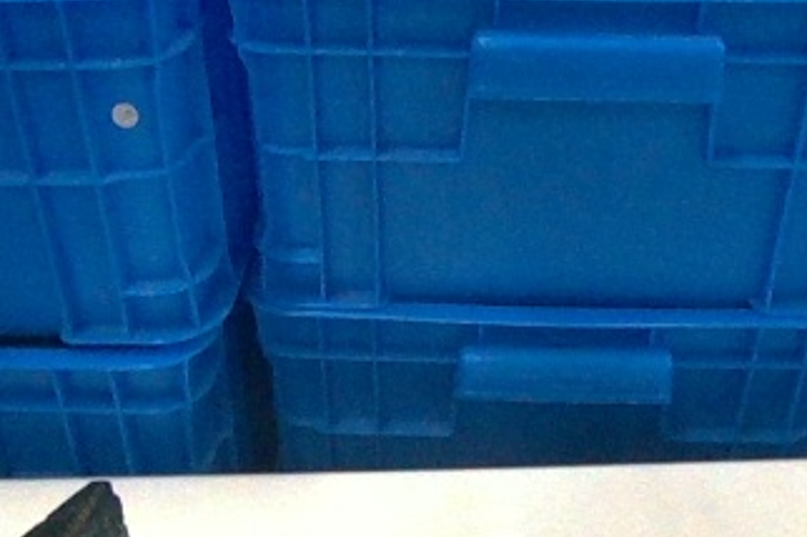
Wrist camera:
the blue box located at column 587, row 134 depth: 437 millimetres
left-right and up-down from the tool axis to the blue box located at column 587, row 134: 51 millimetres to the right, then 103 millimetres down
